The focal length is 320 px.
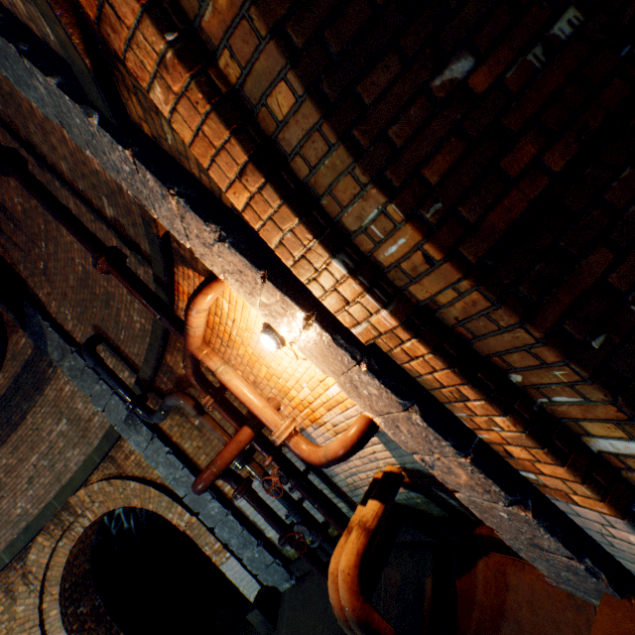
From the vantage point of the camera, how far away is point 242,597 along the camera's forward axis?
9.15 meters

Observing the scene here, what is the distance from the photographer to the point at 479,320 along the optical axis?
1.20 meters

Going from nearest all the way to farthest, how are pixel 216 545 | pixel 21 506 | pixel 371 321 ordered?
1. pixel 371 321
2. pixel 216 545
3. pixel 21 506

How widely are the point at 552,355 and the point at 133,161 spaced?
2.53 m

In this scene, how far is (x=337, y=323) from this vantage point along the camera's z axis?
188 centimetres

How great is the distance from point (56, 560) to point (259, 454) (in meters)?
5.60

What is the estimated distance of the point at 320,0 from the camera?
892 mm

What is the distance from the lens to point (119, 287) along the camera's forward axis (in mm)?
5059

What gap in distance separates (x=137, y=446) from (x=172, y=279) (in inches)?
161

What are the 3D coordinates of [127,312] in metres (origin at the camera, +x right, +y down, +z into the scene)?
(-3.17, -0.09, 5.30)

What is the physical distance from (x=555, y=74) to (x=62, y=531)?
32.1 ft

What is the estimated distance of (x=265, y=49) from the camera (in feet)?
3.01

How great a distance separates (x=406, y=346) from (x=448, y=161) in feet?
2.49

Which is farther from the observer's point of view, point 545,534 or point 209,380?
point 209,380

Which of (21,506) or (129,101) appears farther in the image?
(21,506)

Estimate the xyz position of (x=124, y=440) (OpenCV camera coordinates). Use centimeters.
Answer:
(-392, 249, 646)

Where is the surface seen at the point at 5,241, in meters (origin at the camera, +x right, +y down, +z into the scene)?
(-6.21, -1.51, 6.32)

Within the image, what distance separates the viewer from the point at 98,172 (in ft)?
11.3

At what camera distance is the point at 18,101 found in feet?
12.0

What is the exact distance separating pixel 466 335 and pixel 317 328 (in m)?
0.83

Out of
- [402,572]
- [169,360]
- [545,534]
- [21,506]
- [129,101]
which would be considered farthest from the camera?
[21,506]

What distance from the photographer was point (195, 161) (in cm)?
189

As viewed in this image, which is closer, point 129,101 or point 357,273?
point 357,273
